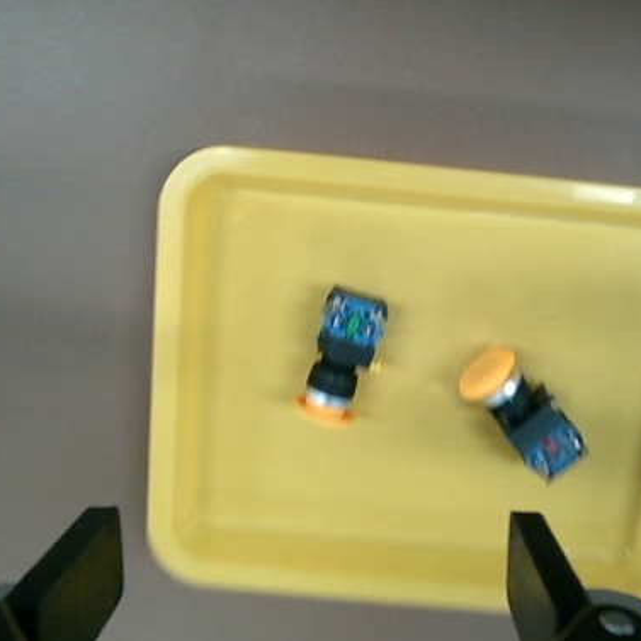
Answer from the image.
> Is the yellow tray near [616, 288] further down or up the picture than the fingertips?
Up
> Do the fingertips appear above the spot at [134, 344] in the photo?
No
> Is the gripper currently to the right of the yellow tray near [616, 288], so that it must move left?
No
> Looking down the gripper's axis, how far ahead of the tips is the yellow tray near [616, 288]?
0.237m
